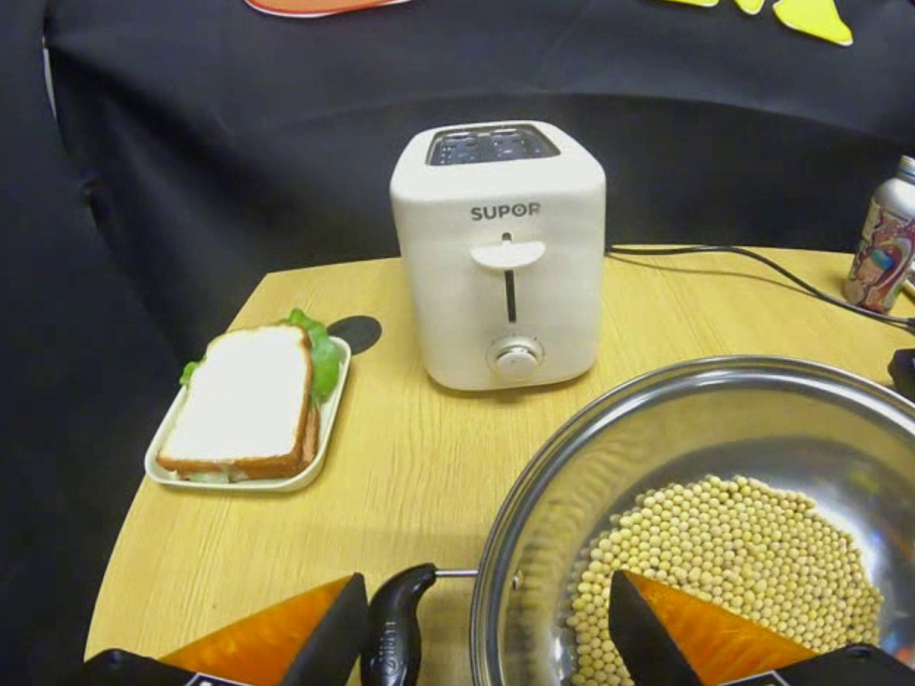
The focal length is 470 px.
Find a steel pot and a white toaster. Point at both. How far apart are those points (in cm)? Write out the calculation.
Steel pot: at (890, 462), depth ≈ 17.7 cm
White toaster: at (503, 251), depth ≈ 22.2 cm
Offset in the image plane ≈ 23.4 cm
Depth offset = 22.2 - 17.7 = 4.5 cm
Distance = √(offset in the image plane² + depth offset²) = √(23.4² + 4.5²) = 23.8 cm
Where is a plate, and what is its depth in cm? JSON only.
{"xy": [326, 424], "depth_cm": 27.6}
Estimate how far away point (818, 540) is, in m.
0.191
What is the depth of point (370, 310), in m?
0.392
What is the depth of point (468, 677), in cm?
16.8
